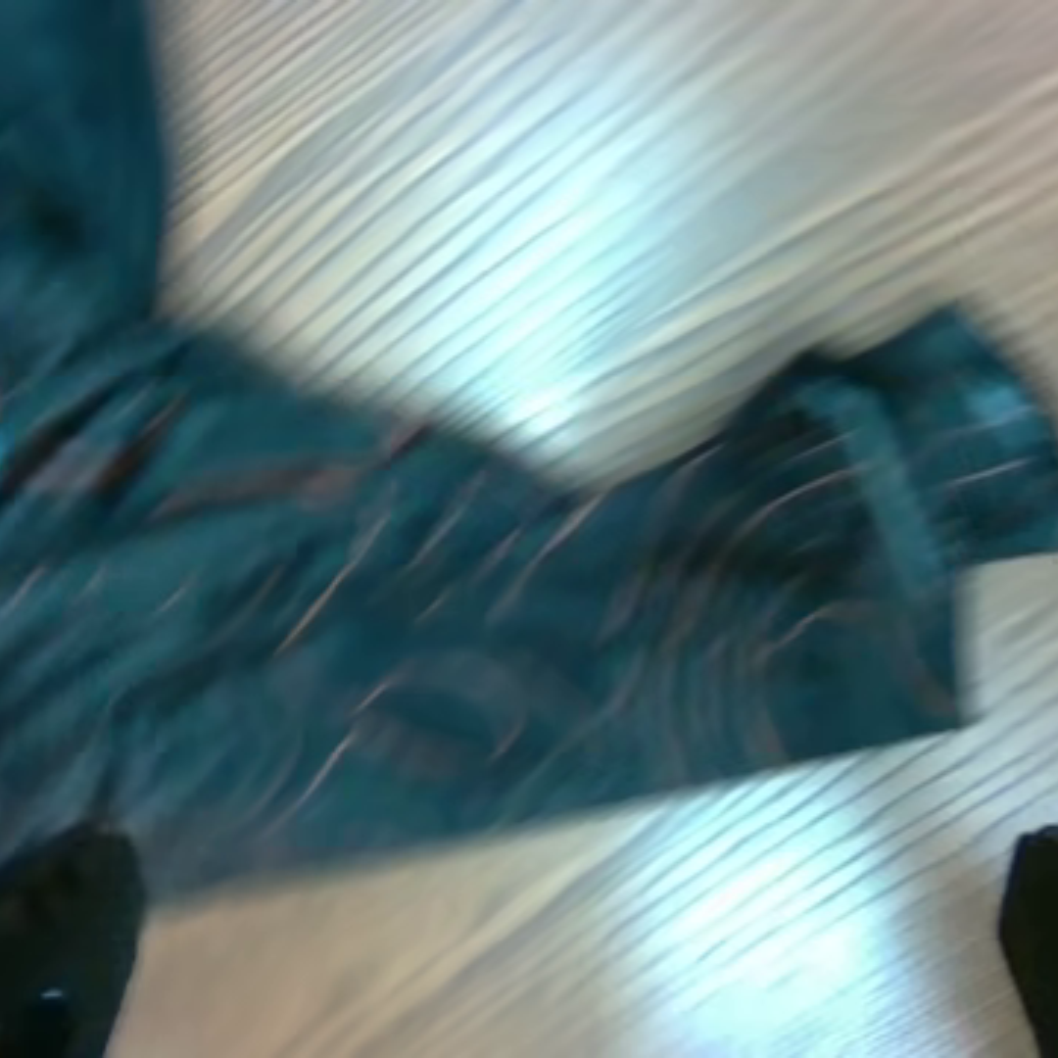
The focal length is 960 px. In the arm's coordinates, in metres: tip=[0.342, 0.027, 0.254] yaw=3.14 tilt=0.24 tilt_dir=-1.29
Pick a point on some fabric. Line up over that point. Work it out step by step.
Fabric: pixel (145, 598)
Spot straight below the gripper: (623, 479)
Gap right in the image: about -0.189 m
Gap up in the image: about -0.050 m
Image right, in the arm's axes = (cos(yaw), sin(yaw)) = (cos(3.14), sin(3.14)) = (-1.000, 0.002)
Image up, in the arm's axes = (-sin(yaw), cos(yaw)) = (-0.002, -1.000)
Move = gap right * image right + gap up * image up = -0.189 * (-1.000, 0.002) + (-0.050) * (-0.002, -1.000) = (0.189, 0.050) m
Target = tip + move = (0.342, 0.027) + (0.189, 0.050) = (0.531, 0.077) m
Distance to move = sqrt(0.189^2 + 0.050^2) = 0.196 m
Lined up to begin with (within 0.02 m)? 0.196 >= 0.02, so no
